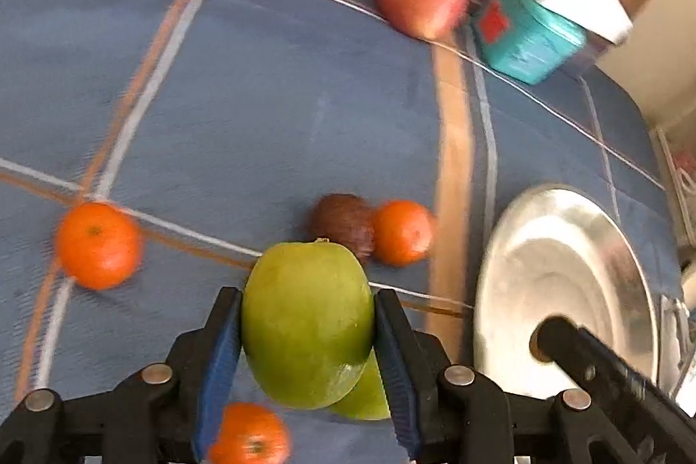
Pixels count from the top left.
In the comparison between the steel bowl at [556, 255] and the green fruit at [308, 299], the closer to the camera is the green fruit.
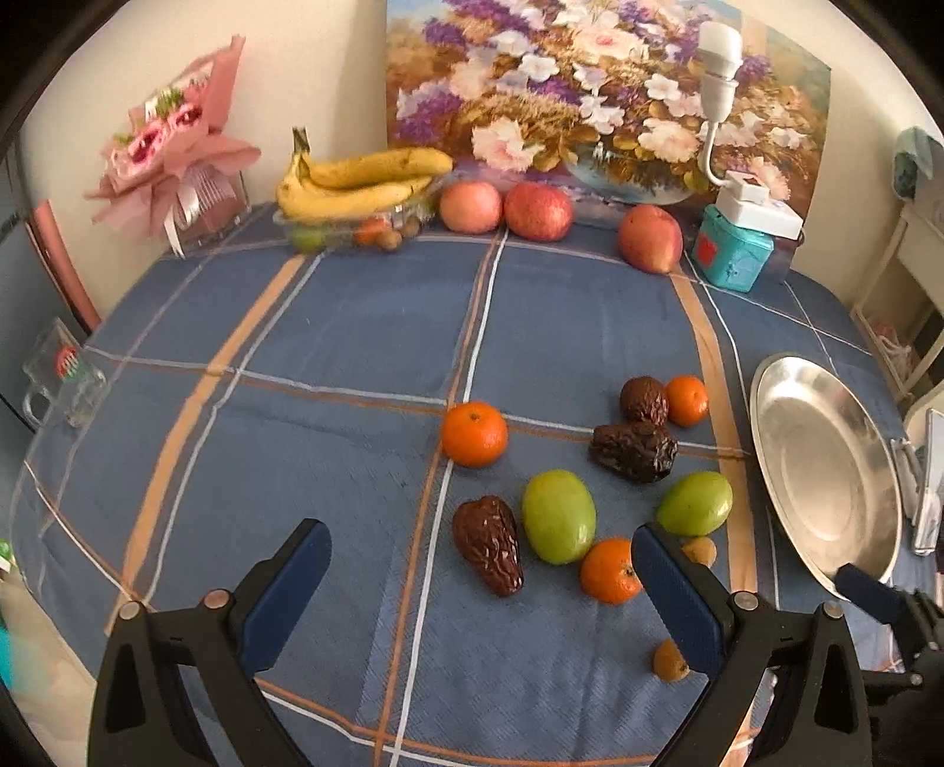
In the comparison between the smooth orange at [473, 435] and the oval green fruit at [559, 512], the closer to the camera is the oval green fruit.
